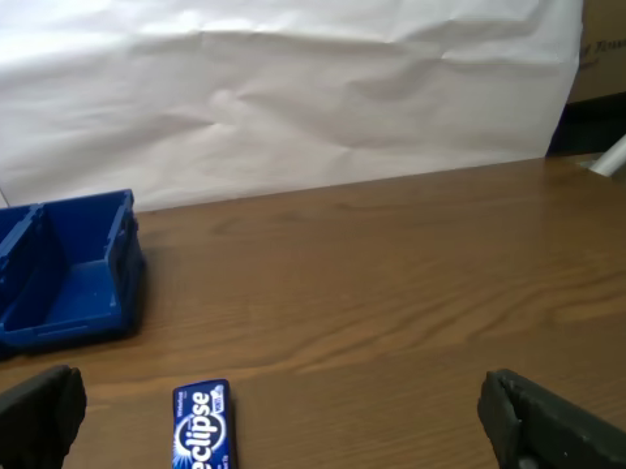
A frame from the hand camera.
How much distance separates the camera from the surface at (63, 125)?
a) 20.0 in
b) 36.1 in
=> a) 20.0 in
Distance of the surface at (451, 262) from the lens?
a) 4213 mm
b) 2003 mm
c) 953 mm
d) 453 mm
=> d) 453 mm
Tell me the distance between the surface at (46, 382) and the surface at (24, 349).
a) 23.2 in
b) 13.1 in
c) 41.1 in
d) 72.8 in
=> b) 13.1 in
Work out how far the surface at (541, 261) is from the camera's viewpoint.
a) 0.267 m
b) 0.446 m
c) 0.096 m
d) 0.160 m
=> b) 0.446 m
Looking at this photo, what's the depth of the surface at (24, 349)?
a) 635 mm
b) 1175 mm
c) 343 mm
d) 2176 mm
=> c) 343 mm
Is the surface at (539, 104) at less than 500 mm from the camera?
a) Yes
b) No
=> b) No
